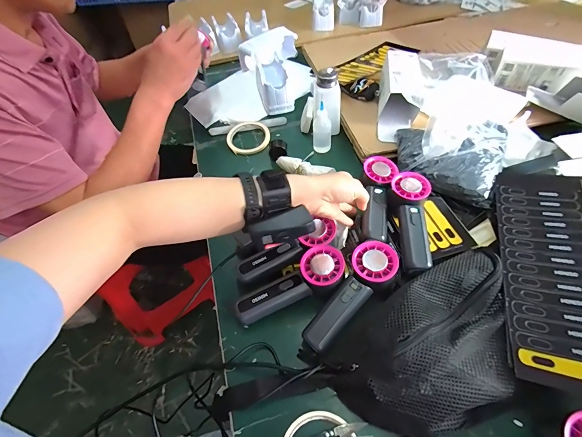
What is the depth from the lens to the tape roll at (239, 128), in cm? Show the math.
Edges: (226, 138), (270, 138)
Physical size across the view ≈ 9.7 cm
Size in the image = 270 − 226 = 44 px
Focal length ≈ 300 px
Distance = focal length × physical size ÷ size in the image = 300 × 9.7 ÷ 44 = 66.1 cm
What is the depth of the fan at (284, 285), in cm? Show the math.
Edges: (235, 307), (344, 259)
Physical size across the view ≈ 15.8 cm
Size in the image = √((344 − 235)² + (307 − 259)²) = 119 px
Distance = focal length × physical size ÷ size in the image = 300 × 15.8 ÷ 119 = 39.8 cm
